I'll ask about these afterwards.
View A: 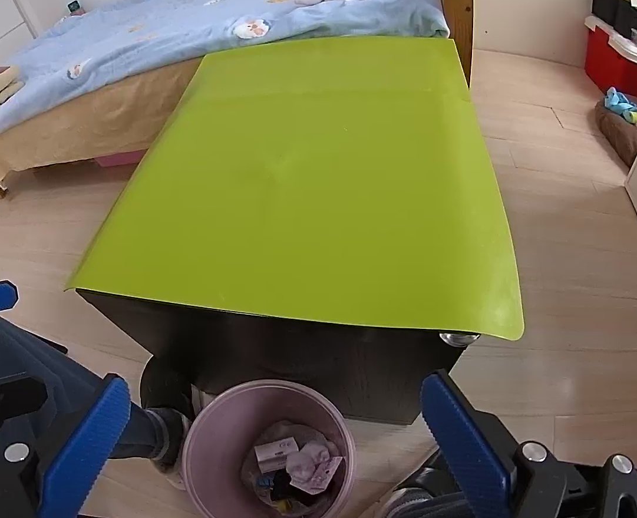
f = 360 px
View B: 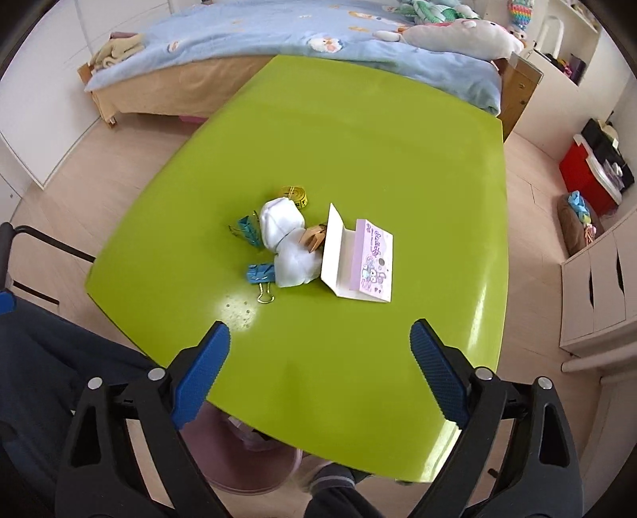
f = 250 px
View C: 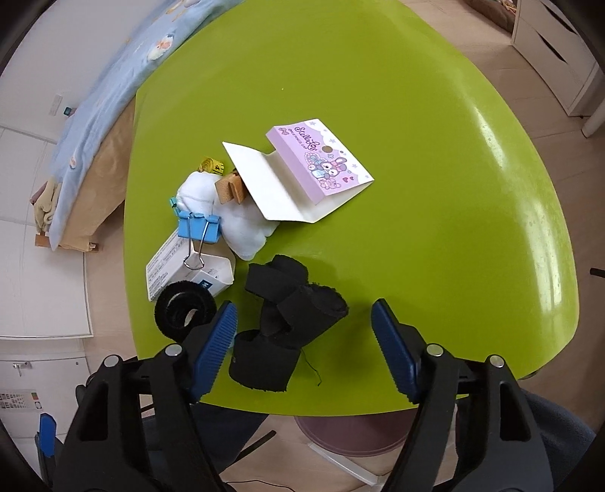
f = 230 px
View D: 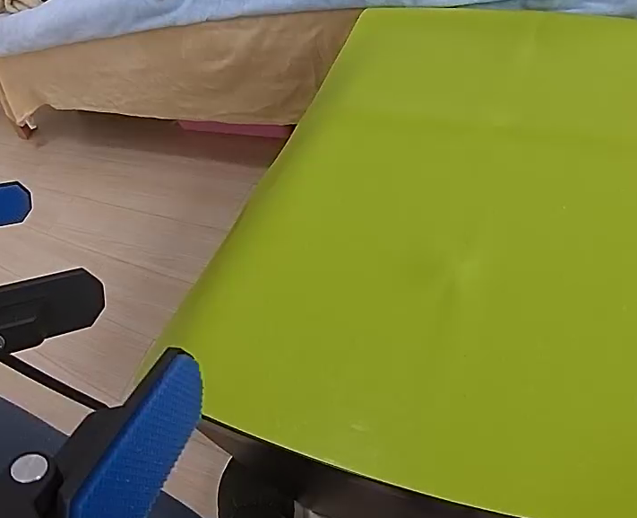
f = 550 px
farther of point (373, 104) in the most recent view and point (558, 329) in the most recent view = point (373, 104) in the most recent view
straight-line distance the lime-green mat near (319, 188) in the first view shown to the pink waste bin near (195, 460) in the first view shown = 0.362 m
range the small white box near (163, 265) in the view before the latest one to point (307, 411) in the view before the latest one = 0.141 m
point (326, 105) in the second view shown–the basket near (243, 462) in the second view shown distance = 0.654 m
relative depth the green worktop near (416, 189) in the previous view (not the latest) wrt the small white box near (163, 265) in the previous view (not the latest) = -0.020 m
